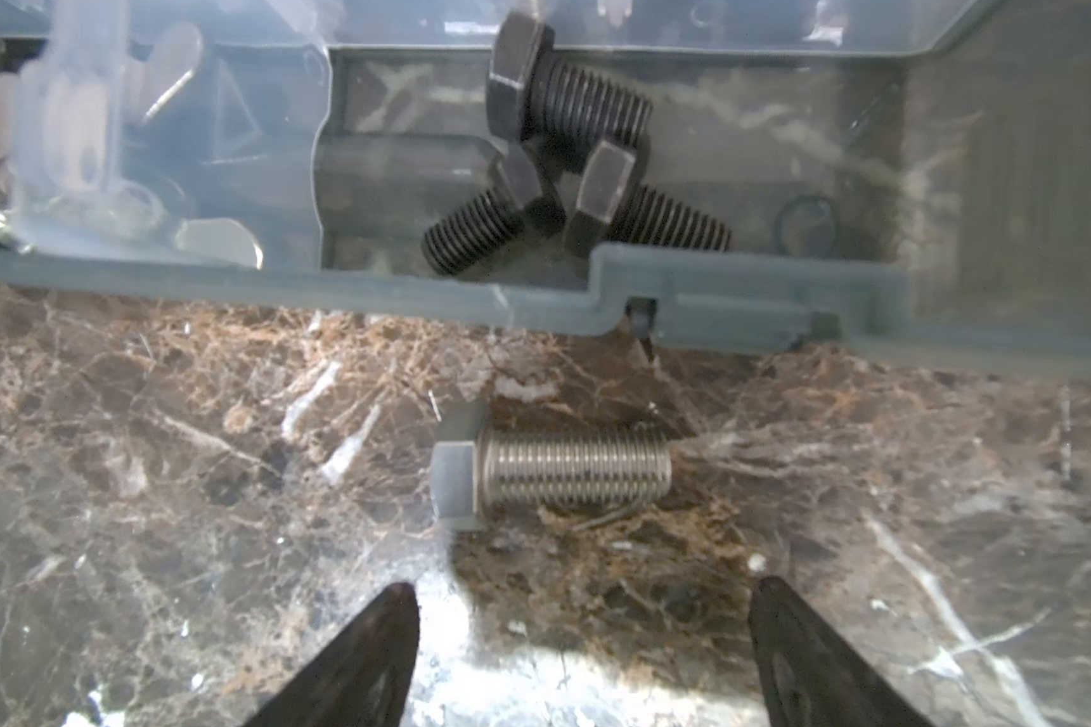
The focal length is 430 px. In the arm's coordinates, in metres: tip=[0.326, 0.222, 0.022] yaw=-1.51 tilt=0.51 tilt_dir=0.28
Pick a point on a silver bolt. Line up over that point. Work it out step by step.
Silver bolt: at (491, 467)
Spot straight below the gripper: (592, 581)
Error right in the picture ≈ -0.018 m
Error up in the picture ≈ 0.029 m
Picture right, in the arm's axes = (cos(yaw), sin(yaw)) = (cos(-1.51), sin(-1.51)) = (0.061, -0.998)
Picture up, in the arm's axes = (-sin(yaw), cos(yaw)) = (0.998, 0.061)
Move = error right × picture right + error up × picture up = -0.018 × (0.061, -0.998) + 0.029 × (0.998, 0.061) = (0.028, 0.020) m
New position = tip + move = (0.326, 0.222) + (0.028, 0.020) = (0.354, 0.242) m
Length of the move = √(0.028² + 0.020²) = 0.034 m
Already lined up (within 0.02 m)? 0.034 ≥ 0.02, so no
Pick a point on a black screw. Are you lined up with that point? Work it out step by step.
Black screw: at (542, 95)
Spot straight below the gripper: (592, 581)
Error right in the picture ≈ -0.008 m
Error up in the picture ≈ 0.101 m
Picture right, in the arm's axes = (cos(yaw), sin(yaw)) = (cos(-1.51), sin(-1.51)) = (0.061, -0.998)
Picture up, in the arm's axes = (-sin(yaw), cos(yaw)) = (0.998, 0.061)
Move = error right × picture right + error up × picture up = -0.008 × (0.061, -0.998) + 0.101 × (0.998, 0.061) = (0.100, 0.014) m
New position = tip + move = (0.326, 0.222) + (0.100, 0.014) = (0.426, 0.236) m
Length of the move = √(0.100² + 0.014²) = 0.101 m
Lined up (within 0.02 m)? 0.101 ≥ 0.02, so no
